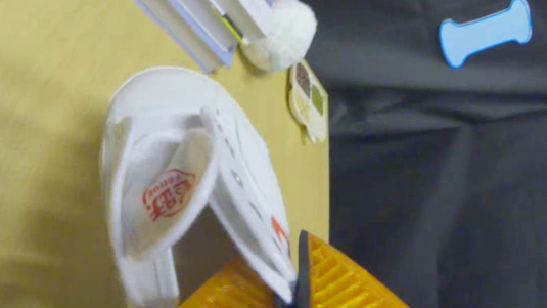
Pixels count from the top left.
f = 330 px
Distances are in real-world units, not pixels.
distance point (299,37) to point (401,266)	0.757m.
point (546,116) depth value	0.857m.
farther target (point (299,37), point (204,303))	Point (299,37).
